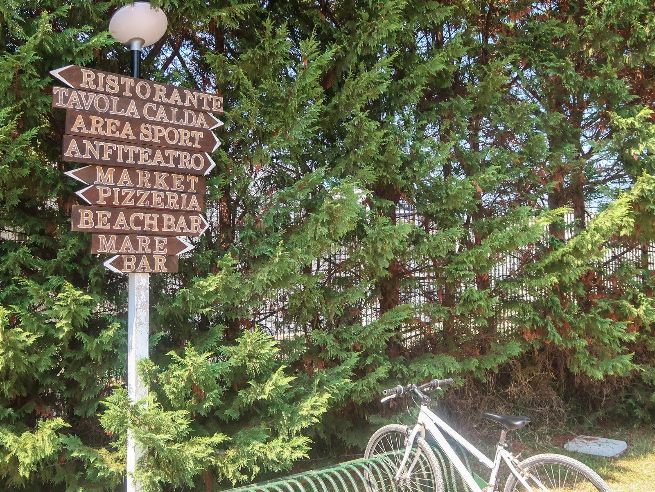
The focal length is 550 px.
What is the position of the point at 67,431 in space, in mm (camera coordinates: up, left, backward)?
(-1474, 2073, -4336)

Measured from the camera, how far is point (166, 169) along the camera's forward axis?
3861 mm

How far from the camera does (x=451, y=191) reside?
15.8ft

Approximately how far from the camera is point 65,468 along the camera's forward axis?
3.88 m

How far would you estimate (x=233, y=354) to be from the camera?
3.82 meters

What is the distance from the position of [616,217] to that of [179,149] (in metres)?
3.74

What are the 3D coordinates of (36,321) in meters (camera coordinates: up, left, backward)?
(-0.50, 1.91, -3.59)

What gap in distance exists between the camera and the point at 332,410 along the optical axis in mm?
4875

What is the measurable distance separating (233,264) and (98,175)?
1.08 m

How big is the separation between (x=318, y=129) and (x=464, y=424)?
3.64 meters

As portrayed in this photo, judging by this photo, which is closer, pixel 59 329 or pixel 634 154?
pixel 59 329

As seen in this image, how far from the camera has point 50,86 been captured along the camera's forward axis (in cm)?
384

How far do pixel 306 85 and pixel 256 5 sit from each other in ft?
2.52

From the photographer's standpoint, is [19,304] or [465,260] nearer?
[19,304]

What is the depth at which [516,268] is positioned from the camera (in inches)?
218

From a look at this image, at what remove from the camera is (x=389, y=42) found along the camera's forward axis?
459cm

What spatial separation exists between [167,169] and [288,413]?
194 centimetres

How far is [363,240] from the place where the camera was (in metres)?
4.49

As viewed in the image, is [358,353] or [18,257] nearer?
[18,257]

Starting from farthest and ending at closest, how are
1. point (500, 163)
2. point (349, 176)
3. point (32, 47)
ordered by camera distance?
point (500, 163) > point (349, 176) > point (32, 47)

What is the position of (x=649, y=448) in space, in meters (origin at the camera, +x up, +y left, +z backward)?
(-2.27, -3.62, -6.04)

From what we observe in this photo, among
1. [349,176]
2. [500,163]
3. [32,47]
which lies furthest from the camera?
[500,163]

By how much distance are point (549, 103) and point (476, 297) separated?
102 inches
